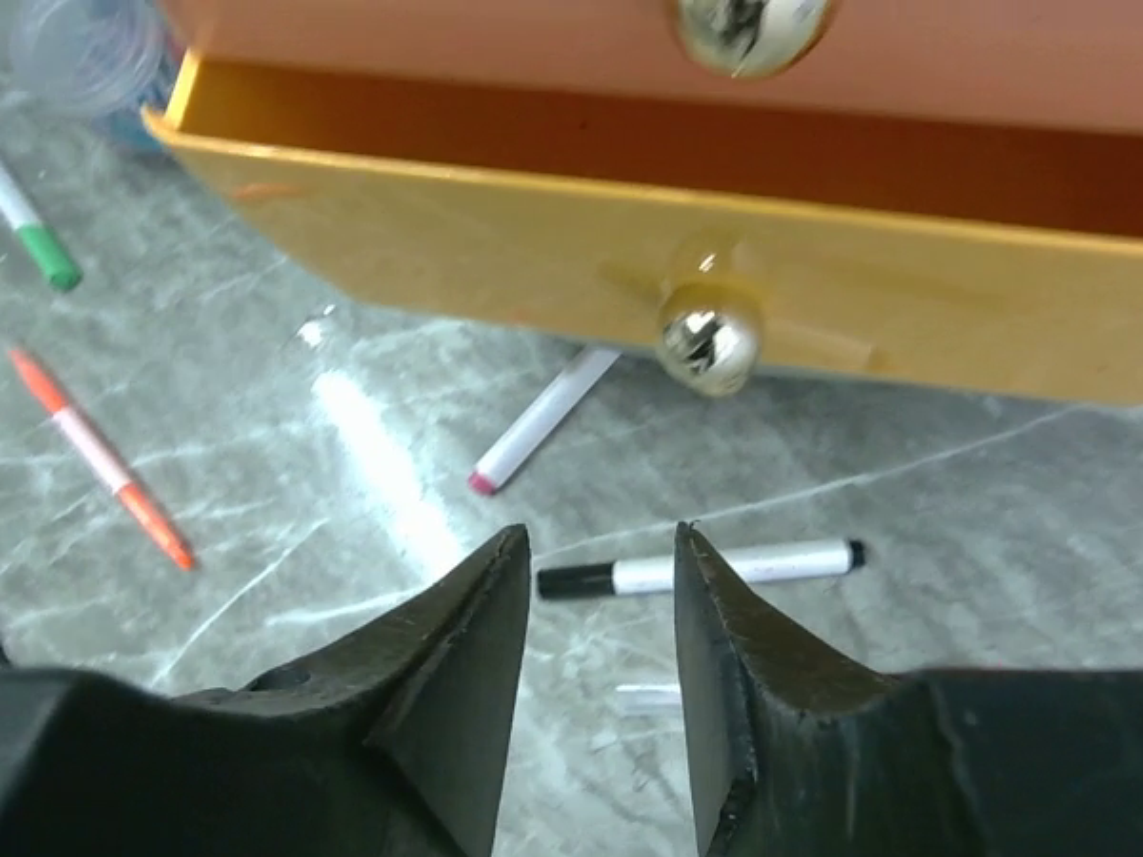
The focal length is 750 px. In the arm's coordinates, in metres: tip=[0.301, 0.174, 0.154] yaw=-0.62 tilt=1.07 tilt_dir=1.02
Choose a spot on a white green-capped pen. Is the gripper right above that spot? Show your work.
White green-capped pen: pixel (40, 242)
Going straight down, the gripper lands at: (655, 570)
Offset right in the image ≈ -0.282 m
Offset up in the image ≈ 0.147 m
Image right, in the arm's axes = (cos(yaw), sin(yaw)) = (cos(-0.62), sin(-0.62)) = (0.814, -0.581)
Image up, in the arm's axes = (-sin(yaw), cos(yaw)) = (0.581, 0.814)
Move = offset right · image right + offset up · image up = -0.282 · (0.814, -0.581) + 0.147 · (0.581, 0.814) = (-0.144, 0.283) m
Target = tip + move = (0.301, 0.174) + (-0.144, 0.283) = (0.157, 0.457) m
Distance to move = √((-0.144)² + 0.283²) = 0.318 m
Lined up (within 0.02 m)? 0.318 ≥ 0.02, so no
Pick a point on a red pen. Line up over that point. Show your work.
Red pen: pixel (73, 427)
Going straight down, the gripper lands at: (655, 570)
Offset right in the image ≈ -0.254 m
Offset up in the image ≈ 0.060 m
Image right, in the arm's axes = (cos(yaw), sin(yaw)) = (cos(-0.62), sin(-0.62)) = (0.814, -0.581)
Image up, in the arm's axes = (-sin(yaw), cos(yaw)) = (0.581, 0.814)
Move = offset right · image right + offset up · image up = -0.254 · (0.814, -0.581) + 0.060 · (0.581, 0.814) = (-0.172, 0.196) m
Target = tip + move = (0.301, 0.174) + (-0.172, 0.196) = (0.129, 0.370) m
Distance to move = √((-0.172)² + 0.196²) = 0.261 m
Lined up before the move (within 0.02 m)? 0.261 ≥ 0.02, so no
